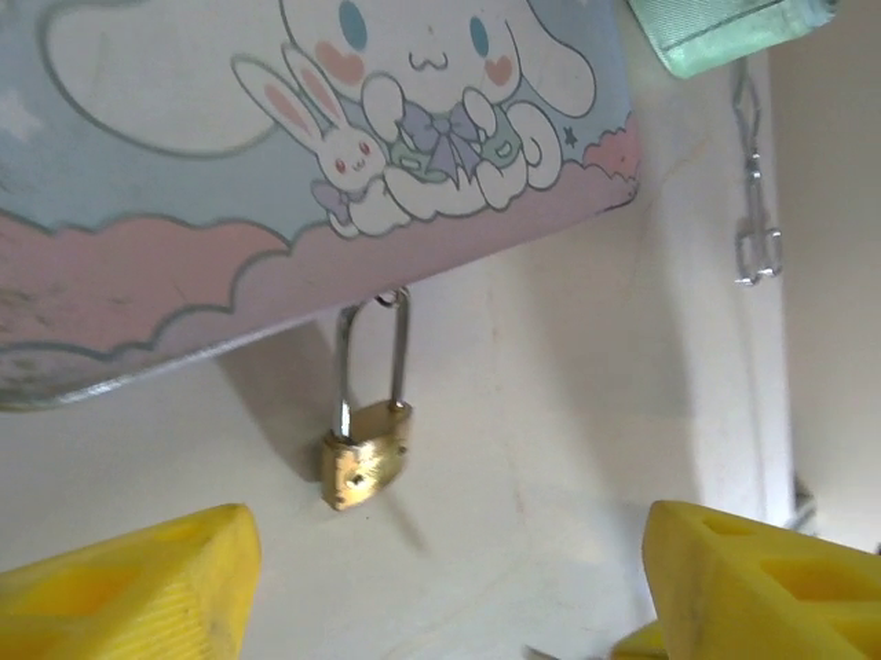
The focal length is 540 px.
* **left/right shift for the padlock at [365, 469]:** Left 1.0 inches
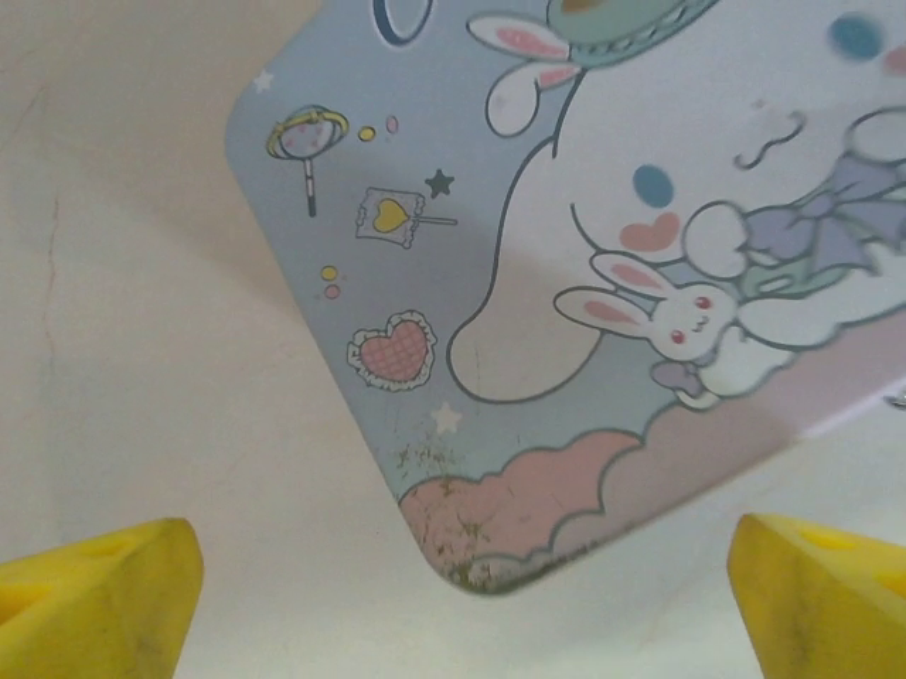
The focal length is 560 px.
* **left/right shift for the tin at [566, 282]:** Right 0.7 inches
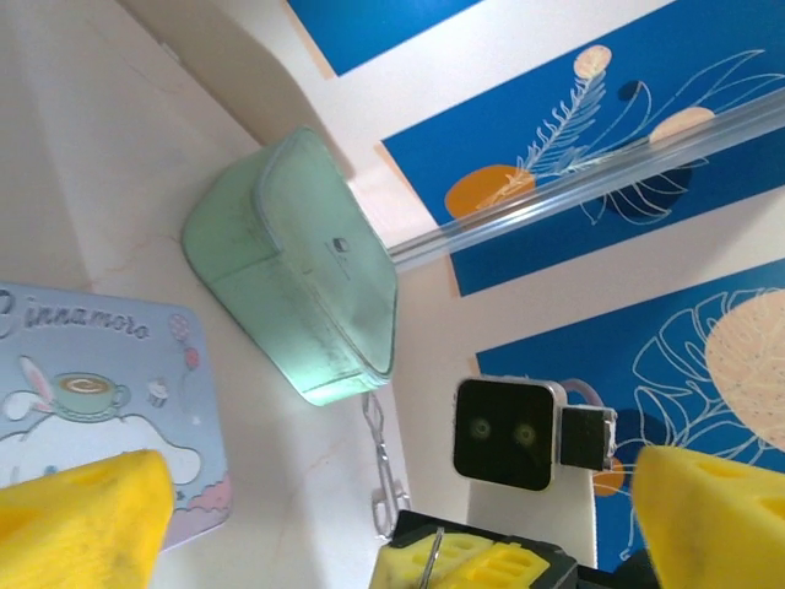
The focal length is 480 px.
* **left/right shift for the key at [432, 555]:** Right 0.4 inches
